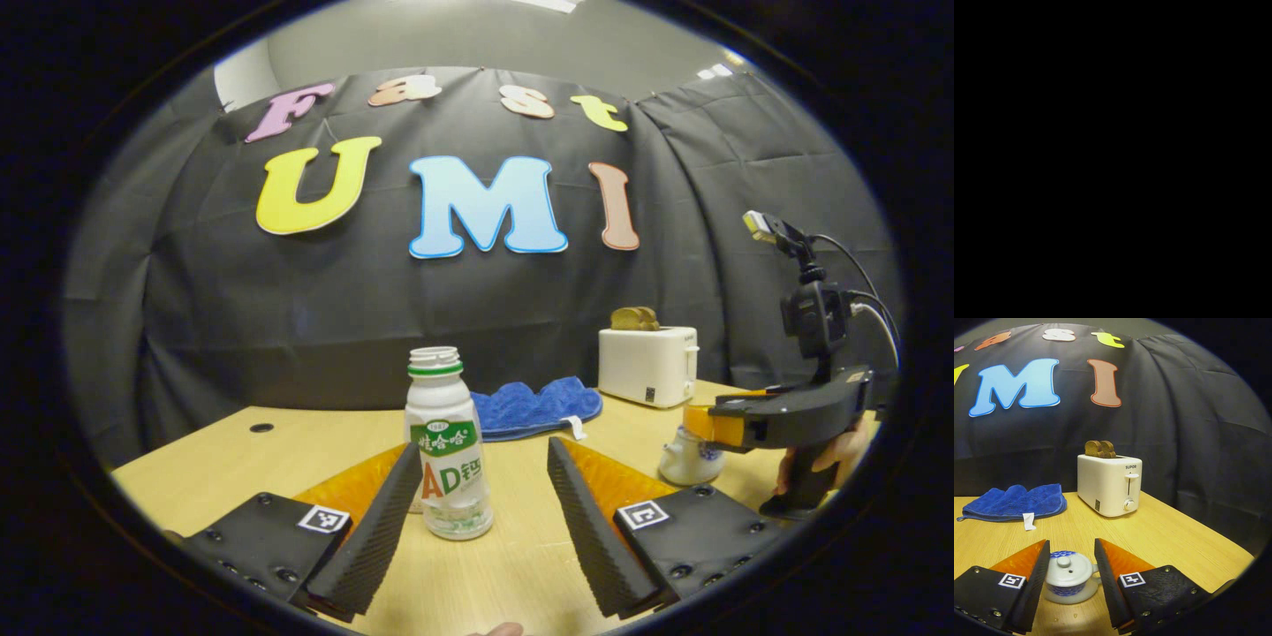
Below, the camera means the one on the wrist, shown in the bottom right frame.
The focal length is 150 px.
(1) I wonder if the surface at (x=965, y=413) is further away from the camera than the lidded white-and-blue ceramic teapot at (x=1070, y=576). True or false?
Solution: true
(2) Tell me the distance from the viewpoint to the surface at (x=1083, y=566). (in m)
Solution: 0.114
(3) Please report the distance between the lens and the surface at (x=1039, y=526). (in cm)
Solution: 28.0
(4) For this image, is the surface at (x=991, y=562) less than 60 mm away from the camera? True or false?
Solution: false
